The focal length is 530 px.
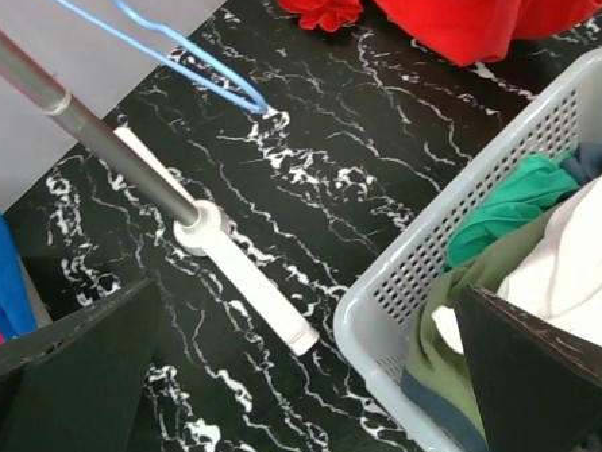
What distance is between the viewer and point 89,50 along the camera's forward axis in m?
0.636

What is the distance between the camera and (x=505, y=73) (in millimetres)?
565

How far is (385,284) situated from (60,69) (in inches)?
18.33

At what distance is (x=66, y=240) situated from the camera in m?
0.657

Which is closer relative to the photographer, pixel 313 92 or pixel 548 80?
pixel 548 80

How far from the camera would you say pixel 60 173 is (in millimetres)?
698

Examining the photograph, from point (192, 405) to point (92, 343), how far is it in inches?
18.37

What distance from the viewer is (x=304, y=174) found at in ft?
1.947

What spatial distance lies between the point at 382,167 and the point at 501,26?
7.08 inches

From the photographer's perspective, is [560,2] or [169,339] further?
[169,339]

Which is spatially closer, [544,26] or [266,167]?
[544,26]

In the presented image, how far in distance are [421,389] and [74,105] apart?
0.319 meters

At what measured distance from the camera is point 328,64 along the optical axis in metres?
0.636

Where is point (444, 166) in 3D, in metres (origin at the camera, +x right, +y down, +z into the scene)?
(0.151, -0.062, 0.549)

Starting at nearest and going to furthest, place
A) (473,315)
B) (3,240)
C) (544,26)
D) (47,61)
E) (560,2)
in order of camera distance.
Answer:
(473,315), (560,2), (544,26), (3,240), (47,61)

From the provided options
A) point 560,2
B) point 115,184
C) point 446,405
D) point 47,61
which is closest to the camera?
point 446,405

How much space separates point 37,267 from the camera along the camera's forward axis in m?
0.655

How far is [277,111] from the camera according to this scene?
634 mm

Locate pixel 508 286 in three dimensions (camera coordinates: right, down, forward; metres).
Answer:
(0.132, 0.039, 0.332)

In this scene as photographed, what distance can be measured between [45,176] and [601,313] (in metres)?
0.667

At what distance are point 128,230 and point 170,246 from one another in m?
0.064

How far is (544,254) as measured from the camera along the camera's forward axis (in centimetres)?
32.1

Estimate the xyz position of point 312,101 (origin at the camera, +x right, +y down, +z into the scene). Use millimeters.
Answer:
(14, -147, 624)
